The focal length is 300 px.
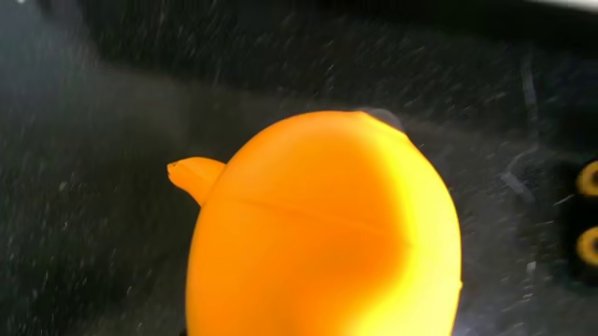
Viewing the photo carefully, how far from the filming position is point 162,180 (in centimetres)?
19.8

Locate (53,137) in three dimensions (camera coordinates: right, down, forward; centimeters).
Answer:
(-16.2, -2.1, 20.3)

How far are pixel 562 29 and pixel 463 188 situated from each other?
15.4 centimetres

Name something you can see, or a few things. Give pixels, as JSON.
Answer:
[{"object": "orange toy", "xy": [326, 232]}]

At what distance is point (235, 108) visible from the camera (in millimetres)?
211

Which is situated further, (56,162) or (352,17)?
(352,17)

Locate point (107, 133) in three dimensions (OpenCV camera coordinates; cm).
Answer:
(-12.6, -2.4, 20.5)

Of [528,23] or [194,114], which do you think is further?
[528,23]

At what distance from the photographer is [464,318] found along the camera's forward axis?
0.590 feet

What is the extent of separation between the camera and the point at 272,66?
0.721ft

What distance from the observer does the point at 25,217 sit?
0.190m

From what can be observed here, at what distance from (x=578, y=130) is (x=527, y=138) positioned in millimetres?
38

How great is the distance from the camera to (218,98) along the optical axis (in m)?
0.213

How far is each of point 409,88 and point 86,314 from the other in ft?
0.832

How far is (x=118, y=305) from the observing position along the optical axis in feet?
0.582

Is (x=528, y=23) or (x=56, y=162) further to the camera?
(x=528, y=23)

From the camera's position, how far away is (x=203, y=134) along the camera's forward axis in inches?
8.11

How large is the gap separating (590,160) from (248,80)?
0.797 ft
